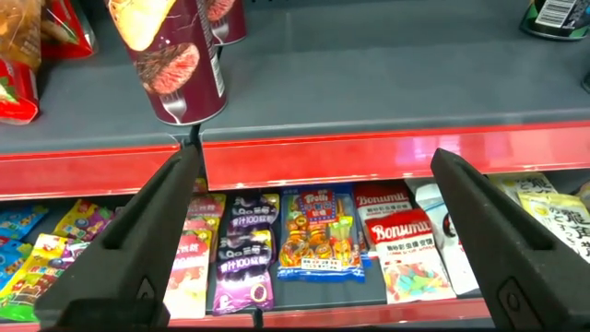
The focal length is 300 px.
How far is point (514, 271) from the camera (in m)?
0.077
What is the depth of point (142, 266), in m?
0.076
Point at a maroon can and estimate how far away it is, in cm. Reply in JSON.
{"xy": [162, 26], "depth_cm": 20.7}
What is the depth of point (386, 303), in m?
0.553
